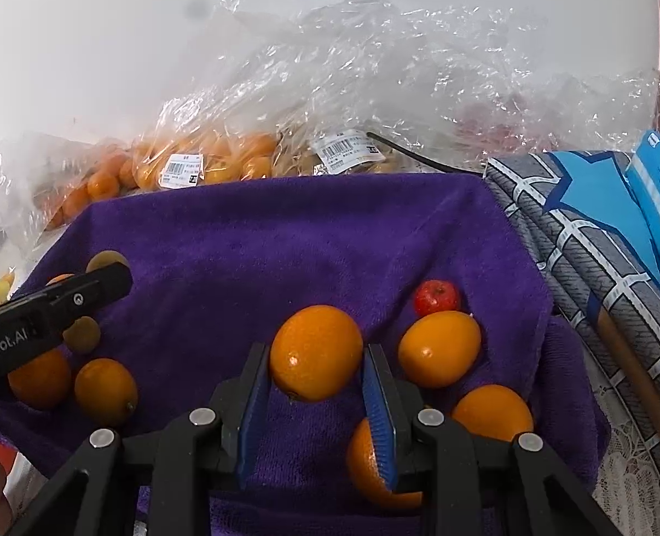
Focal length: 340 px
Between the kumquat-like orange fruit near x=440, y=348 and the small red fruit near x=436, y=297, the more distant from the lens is the small red fruit.
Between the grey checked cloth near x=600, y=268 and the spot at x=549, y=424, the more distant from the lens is the grey checked cloth near x=600, y=268.
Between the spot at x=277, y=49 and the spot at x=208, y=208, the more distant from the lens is the spot at x=277, y=49.
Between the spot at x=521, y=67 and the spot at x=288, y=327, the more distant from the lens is the spot at x=521, y=67.
